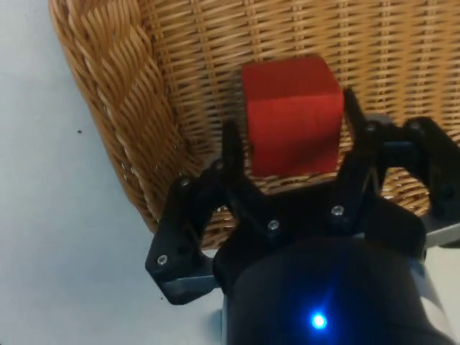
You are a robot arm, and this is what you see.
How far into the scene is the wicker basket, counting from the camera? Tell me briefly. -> Approximately 265 mm.
